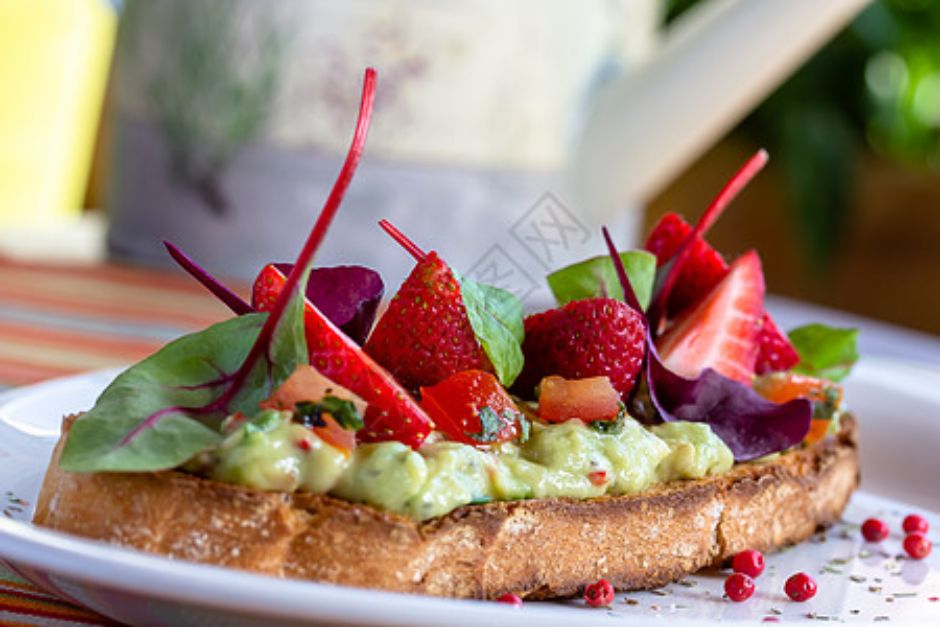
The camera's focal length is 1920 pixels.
Question: how far apart the diced tomato piece @ 314,393 and the open-faced sandwich @ 475,423
Answer in cm.
Answer: Estimated: 3.0 cm.

Question: From where this photo was taken, how far away is the open-faced sandwich, in cm?
Answer: The depth is 34.0 cm.

Question: What's the camera's distance to the spot at 374,396, in cm?
Answer: The camera is 33.6 cm from the spot at 374,396.

Question: What distance separates the diced tomato piece @ 314,393 from the camera, in cm?
Answer: Around 32.8 cm.

Question: Work out how far the whole strawberry @ 427,329 is from the camera's viewpoint. Answer in cm.
Answer: Maybe 35.6 cm.

Question: Let me know the depth of the red strawberry @ 354,370. Answer in cm.
Answer: About 34.1 cm from the camera.

Question: Estimate how far from the lens the spot at 320,433 is. Answer in cm.
Answer: The camera is 32.0 cm from the spot at 320,433.

Question: Any idea how far the red strawberry @ 354,370 is from the whole strawberry @ 427,329, in cm?
Answer: ~2.1 cm

